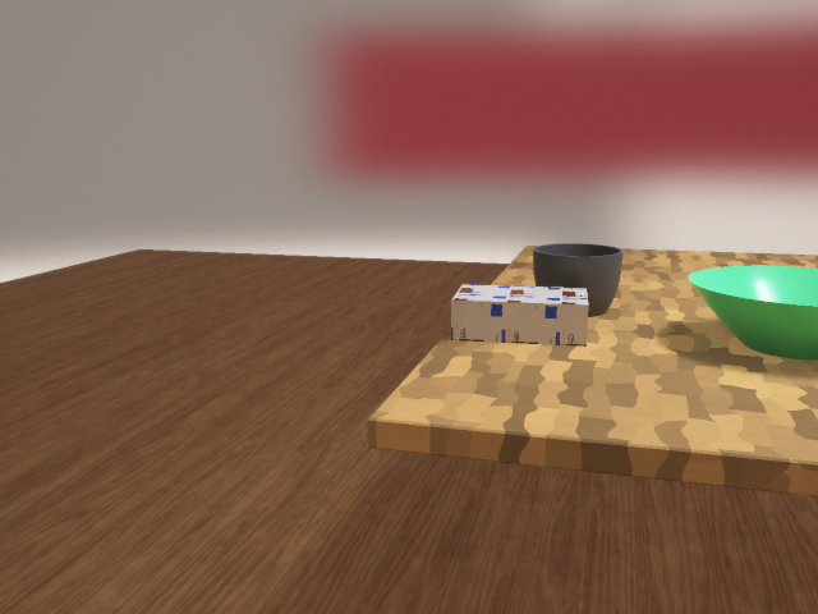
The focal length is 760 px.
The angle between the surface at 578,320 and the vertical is 0 deg.
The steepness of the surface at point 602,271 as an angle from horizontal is 86 deg.
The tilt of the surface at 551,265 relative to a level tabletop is 88 deg.
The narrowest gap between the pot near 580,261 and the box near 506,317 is 3.5 centimetres.
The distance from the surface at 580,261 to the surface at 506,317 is 16.8 centimetres.
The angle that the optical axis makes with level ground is 13 deg.
